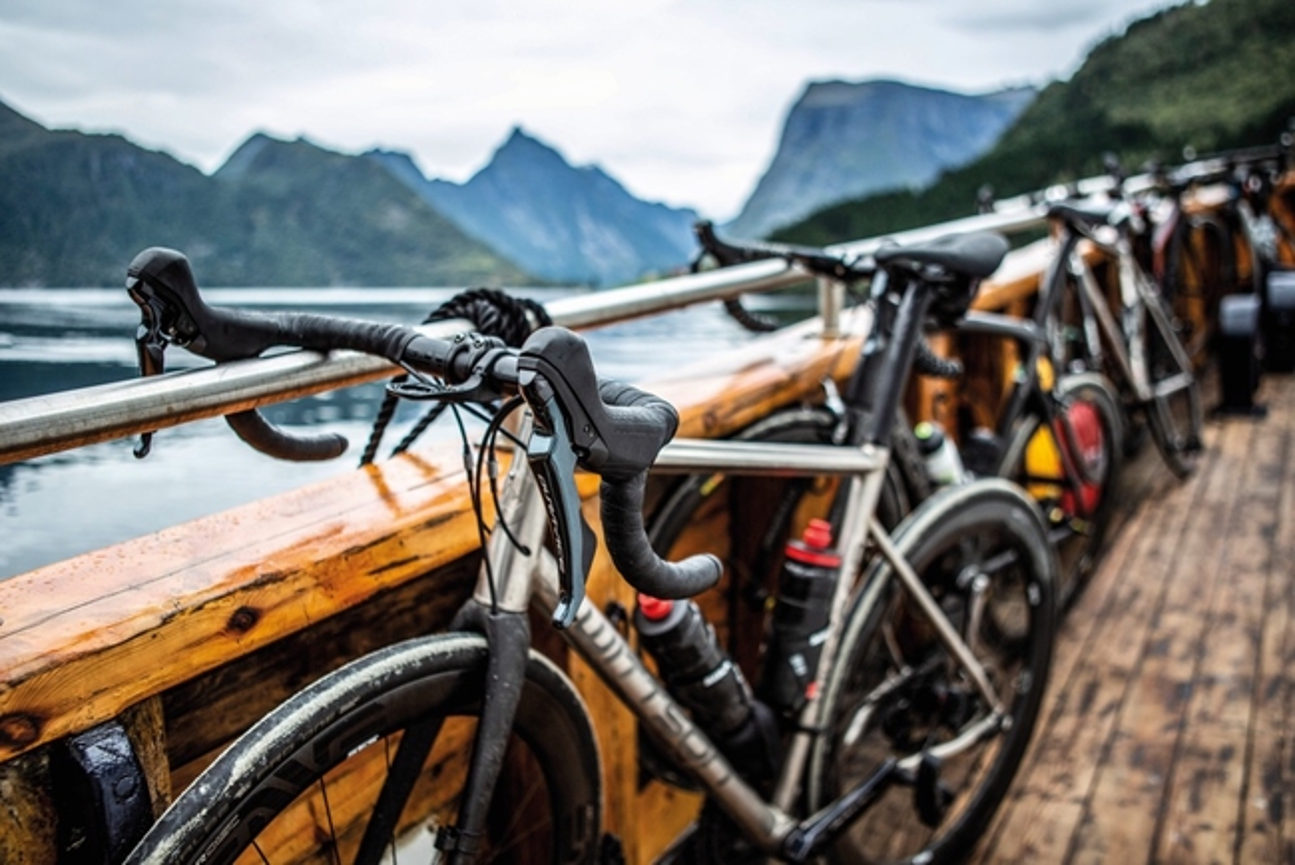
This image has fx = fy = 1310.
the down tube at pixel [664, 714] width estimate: 0.04 meters.
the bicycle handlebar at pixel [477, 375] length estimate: 0.50 meters.
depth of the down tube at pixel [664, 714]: 1.46 meters.
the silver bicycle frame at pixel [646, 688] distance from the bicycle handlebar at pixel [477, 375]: 0.55 meters.
